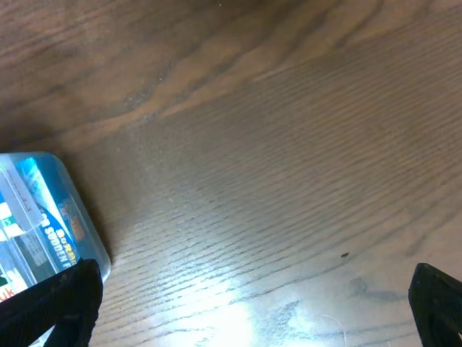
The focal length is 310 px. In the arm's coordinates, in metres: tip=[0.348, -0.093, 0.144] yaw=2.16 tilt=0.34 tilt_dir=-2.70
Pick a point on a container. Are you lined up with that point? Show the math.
Container: pixel (23, 232)
Spot straight below the gripper: (245, 197)
Error right in the picture ≈ -0.141 m
Error up in the picture ≈ -0.014 m
Picture right, in the arm's axes = (cos(yaw), sin(yaw)) = (cos(2.16), sin(2.16)) = (-0.556, 0.831)
Picture up, in the arm's axes = (-sin(yaw), cos(yaw)) = (-0.831, -0.556)
Move = error right * picture right + error up * picture up = -0.141 * (-0.556, 0.831) + (-0.014) * (-0.831, -0.556) = (0.090, -0.109) m
Target = tip + move = (0.348, -0.093) + (0.090, -0.109) = (0.438, -0.202) m
Length of the move = sqrt(0.090^2 + (-0.109)^2) = 0.141 m
Lined up (within 0.02 m)? 0.141 >= 0.02, so no
